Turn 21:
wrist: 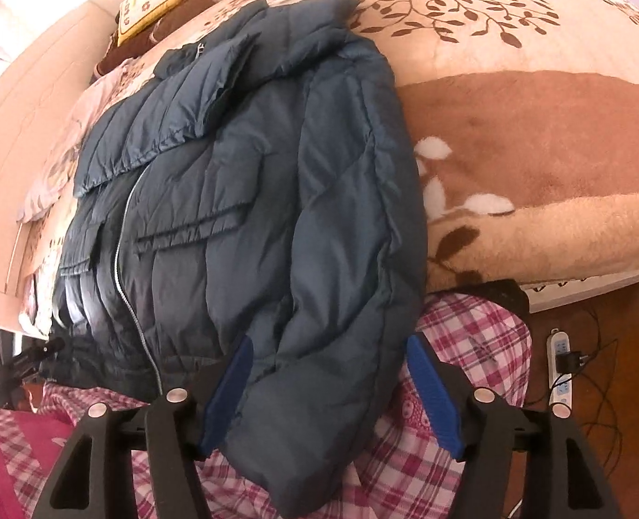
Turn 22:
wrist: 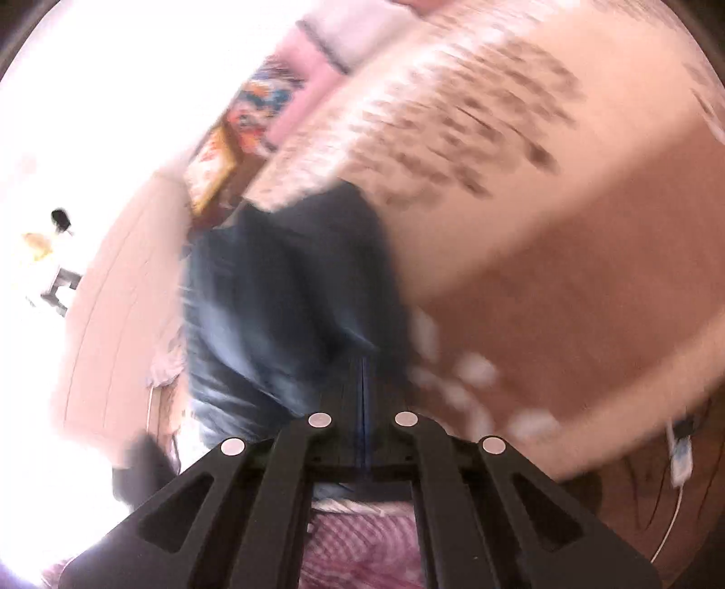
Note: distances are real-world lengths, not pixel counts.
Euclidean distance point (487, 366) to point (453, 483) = 15.6 cm
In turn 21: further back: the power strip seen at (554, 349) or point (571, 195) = The power strip seen at (554, 349)
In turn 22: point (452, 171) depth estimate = 27.7 cm
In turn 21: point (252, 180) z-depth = 19.4 cm
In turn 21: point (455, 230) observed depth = 16.5 cm
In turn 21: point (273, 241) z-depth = 18.5 cm
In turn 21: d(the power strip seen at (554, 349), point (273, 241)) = 65.4 cm
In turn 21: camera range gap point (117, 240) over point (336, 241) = 8.4 cm
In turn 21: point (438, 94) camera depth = 19.5 cm
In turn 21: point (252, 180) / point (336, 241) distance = 8.0 cm
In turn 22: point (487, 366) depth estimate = 19.2 cm
